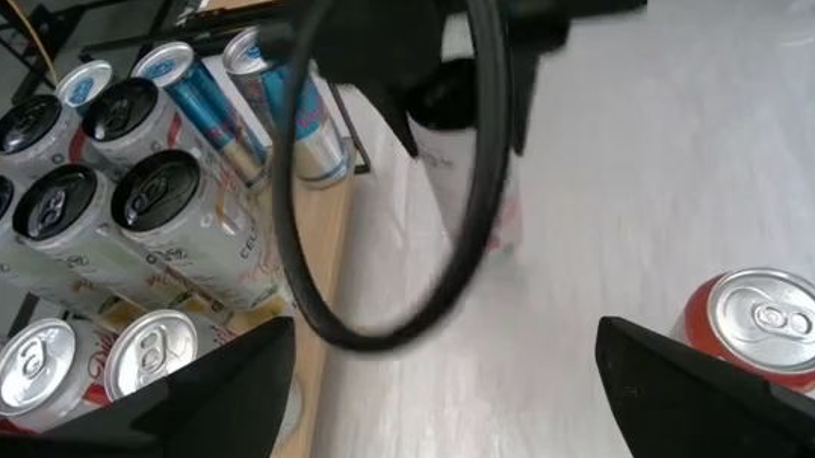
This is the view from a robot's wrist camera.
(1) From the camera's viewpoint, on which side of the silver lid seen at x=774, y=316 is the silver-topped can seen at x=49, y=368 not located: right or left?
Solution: right
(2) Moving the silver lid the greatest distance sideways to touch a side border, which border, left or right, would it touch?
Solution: left
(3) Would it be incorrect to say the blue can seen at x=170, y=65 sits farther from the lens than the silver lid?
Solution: no
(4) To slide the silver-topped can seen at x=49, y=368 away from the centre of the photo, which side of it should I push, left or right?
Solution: right
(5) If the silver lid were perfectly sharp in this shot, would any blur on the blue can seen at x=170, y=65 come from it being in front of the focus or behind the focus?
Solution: behind the focus
